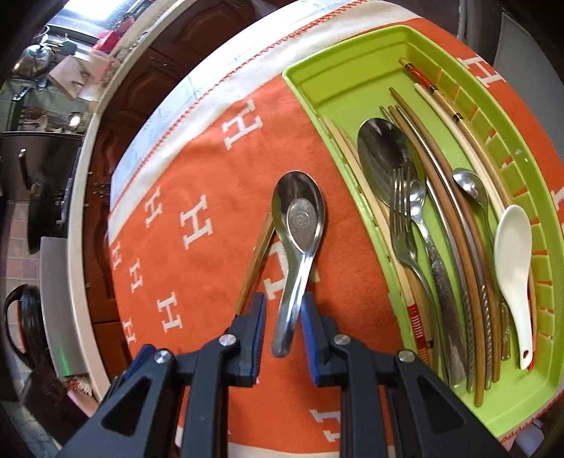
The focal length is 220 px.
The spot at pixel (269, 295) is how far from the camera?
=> Maybe 169 millimetres.
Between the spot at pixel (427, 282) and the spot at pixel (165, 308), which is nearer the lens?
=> The spot at pixel (427, 282) is in front.
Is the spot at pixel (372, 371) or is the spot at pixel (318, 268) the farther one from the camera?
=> Farther: the spot at pixel (318, 268)
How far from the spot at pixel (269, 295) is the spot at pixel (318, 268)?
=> The distance is about 47 millimetres.
